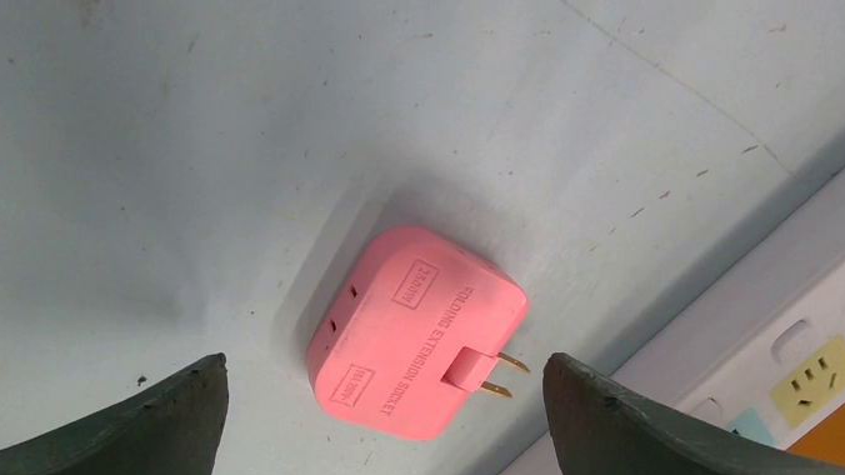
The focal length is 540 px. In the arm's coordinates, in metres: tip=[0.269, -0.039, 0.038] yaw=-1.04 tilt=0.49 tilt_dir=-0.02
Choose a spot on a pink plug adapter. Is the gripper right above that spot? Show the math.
Pink plug adapter: at (416, 333)
Spot straight below the gripper: (372, 344)
Offset right in the image ≈ 0.014 m
Offset up in the image ≈ 0.002 m
Image right, in the arm's axes = (cos(yaw), sin(yaw)) = (cos(-1.04), sin(-1.04)) = (0.506, -0.862)
Image up, in the arm's axes = (-sin(yaw), cos(yaw)) = (0.862, 0.506)
Move = offset right * image right + offset up * image up = 0.014 * (0.506, -0.862) + 0.002 * (0.862, 0.506) = (0.009, -0.011) m
New position = tip + move = (0.269, -0.039) + (0.009, -0.011) = (0.278, -0.050) m
Distance to move = sqrt(0.009^2 + (-0.011)^2) = 0.014 m
Lined up (within 0.02 m)? 0.014 < 0.02, so yes
